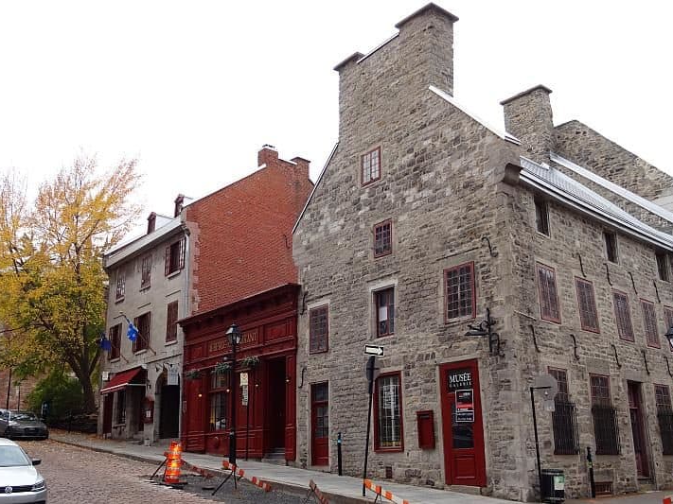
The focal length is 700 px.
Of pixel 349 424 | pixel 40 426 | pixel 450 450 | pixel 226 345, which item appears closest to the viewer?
pixel 450 450

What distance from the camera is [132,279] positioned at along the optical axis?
31916mm

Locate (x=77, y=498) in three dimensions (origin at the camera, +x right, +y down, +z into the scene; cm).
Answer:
(-513, 489, 1376)

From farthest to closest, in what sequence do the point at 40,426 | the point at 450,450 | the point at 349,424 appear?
1. the point at 40,426
2. the point at 349,424
3. the point at 450,450

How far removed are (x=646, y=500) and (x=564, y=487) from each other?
80.4 inches

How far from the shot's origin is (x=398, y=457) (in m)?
17.3

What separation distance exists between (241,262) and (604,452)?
1682 cm

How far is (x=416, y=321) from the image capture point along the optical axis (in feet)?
57.7

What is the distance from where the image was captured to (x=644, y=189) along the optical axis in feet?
83.8

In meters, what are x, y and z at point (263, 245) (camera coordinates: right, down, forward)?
(-3.15, -0.29, 30.18)

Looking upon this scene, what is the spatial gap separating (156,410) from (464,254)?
15.9m

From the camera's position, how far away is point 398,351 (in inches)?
704

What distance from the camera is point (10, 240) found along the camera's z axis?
3181 centimetres

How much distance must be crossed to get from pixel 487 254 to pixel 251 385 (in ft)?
33.6

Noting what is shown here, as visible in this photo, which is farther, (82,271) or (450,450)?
(82,271)

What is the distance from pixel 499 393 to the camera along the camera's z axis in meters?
15.2

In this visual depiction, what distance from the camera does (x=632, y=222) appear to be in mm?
21257

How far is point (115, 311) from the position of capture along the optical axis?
33175mm

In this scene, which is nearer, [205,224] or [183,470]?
[183,470]

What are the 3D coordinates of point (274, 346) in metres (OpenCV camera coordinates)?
(-1.96, 3.01, 22.25)

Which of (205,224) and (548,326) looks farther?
(205,224)

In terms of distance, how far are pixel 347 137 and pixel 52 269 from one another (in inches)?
710

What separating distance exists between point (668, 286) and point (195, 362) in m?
16.5
